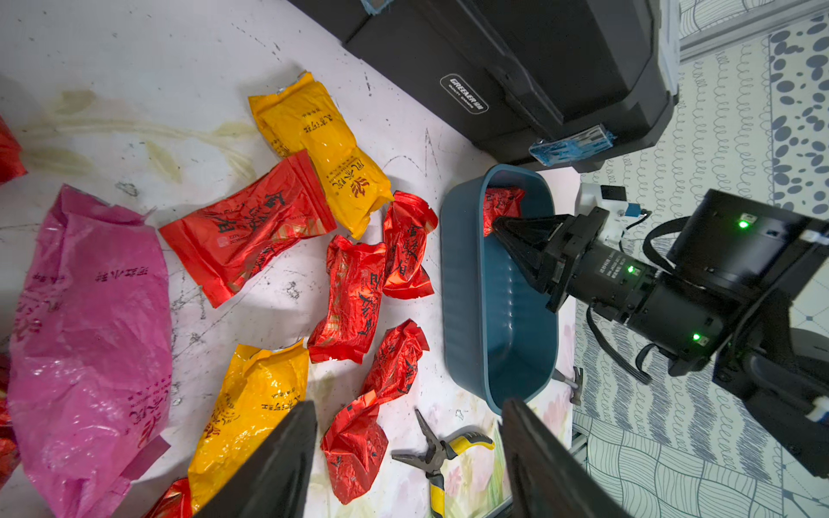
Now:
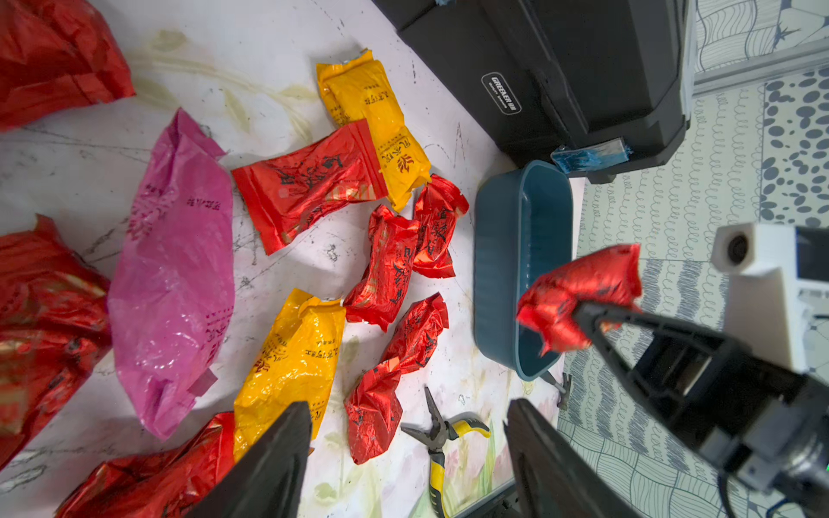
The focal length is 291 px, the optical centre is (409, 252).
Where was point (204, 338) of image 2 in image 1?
[128, 422]
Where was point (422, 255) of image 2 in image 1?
[394, 277]
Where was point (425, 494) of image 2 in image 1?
[428, 517]
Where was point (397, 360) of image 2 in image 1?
[373, 394]
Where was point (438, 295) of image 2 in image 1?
[410, 321]
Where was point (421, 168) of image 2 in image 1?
[379, 188]
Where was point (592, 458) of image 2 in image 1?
[612, 451]
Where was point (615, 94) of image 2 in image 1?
[584, 81]
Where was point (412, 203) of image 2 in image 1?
[380, 222]
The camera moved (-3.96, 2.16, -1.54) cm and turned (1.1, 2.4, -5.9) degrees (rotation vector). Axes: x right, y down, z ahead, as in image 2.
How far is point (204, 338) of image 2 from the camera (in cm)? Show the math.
Match in image 1: (128, 422)
Lens distortion: small, but non-square pixels can throw off triangulation
Depth by eye ≈ 13.7 cm
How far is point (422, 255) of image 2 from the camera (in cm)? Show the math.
Match in image 1: (394, 277)
Lens distortion: small
Corrected for the turn = (394, 277) rotated by (-1.1, -2.4, 5.9) degrees = (379, 280)
Shift in x = 379 - 422 = -43 px
Pixels from centre = 379 - 409 = -30 px
Depth = (focal length × move right - pixels from centre × move ahead) / shift = (291 × (-3.96) - (-30) × (-1.54)) / (-43) = (-1152.36 - 46.2) / (-43) = -1198.56 / (-43) = 27.9 cm
